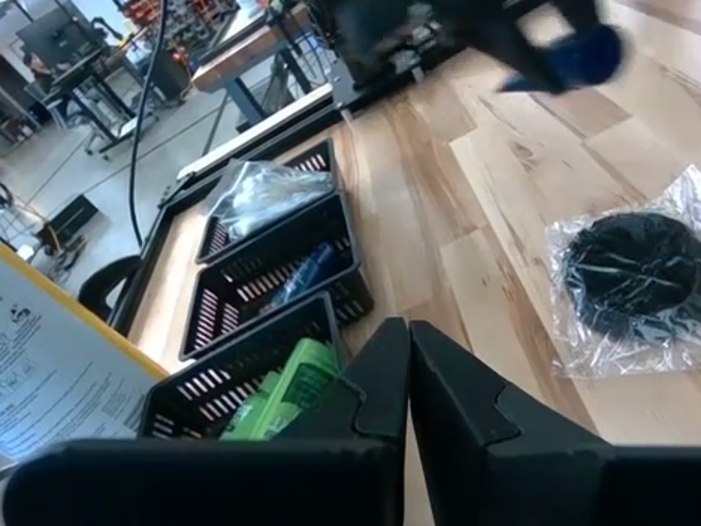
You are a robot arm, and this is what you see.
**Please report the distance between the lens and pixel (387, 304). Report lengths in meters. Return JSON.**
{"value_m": 0.368}

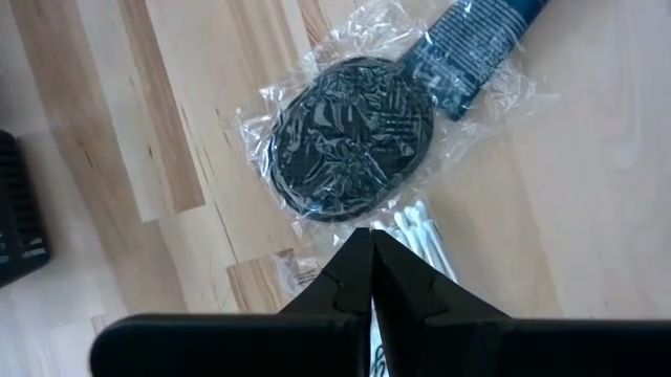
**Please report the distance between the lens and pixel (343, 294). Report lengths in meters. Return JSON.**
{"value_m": 0.064}

